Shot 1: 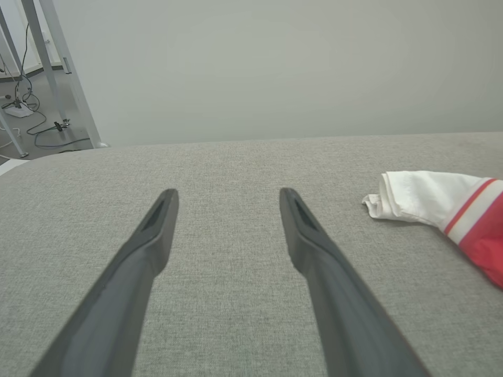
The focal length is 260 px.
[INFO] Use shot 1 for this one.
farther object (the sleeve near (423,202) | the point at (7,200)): point at (7,200)
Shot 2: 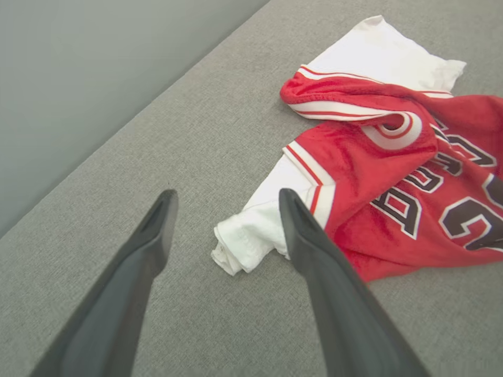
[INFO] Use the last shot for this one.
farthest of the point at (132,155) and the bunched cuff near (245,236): point at (132,155)
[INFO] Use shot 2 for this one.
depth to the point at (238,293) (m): 0.22
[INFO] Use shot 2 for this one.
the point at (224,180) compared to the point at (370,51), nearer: point at (224,180)
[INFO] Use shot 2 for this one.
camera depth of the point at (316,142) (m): 0.25
